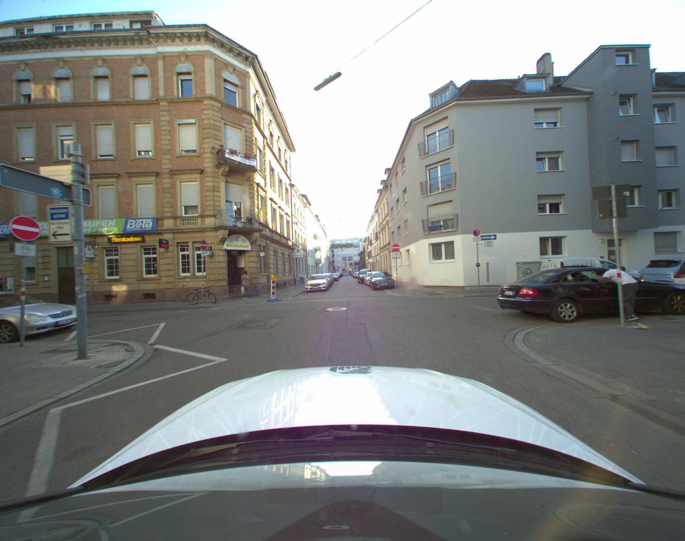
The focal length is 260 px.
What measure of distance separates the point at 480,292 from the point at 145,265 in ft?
68.0

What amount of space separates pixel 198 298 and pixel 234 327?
28.6 feet

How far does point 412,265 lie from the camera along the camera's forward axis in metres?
21.2

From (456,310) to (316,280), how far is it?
1416 centimetres

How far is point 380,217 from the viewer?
39124mm

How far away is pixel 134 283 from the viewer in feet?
53.2

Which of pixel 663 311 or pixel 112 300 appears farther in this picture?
pixel 112 300

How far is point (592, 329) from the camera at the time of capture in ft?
18.3

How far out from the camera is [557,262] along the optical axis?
508 inches

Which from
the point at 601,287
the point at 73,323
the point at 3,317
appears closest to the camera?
the point at 601,287

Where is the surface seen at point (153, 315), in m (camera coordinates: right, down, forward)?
(-8.21, 1.96, 10.84)

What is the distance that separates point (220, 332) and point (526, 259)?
17368 mm

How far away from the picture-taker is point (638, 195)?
50.0ft

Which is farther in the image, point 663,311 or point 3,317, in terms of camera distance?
point 3,317

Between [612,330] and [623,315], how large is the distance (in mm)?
1991

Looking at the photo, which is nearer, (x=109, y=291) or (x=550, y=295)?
(x=550, y=295)

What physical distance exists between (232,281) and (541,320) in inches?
695

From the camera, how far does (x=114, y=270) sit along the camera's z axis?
17.9 metres

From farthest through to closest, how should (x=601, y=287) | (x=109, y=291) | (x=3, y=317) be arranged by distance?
(x=109, y=291) > (x=3, y=317) > (x=601, y=287)

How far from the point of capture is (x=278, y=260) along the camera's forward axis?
2403 cm

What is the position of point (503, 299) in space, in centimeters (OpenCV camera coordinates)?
(468, 91, 768)

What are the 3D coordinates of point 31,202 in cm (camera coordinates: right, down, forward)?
(-2027, -421, 1642)

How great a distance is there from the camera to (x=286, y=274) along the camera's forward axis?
88.9 feet
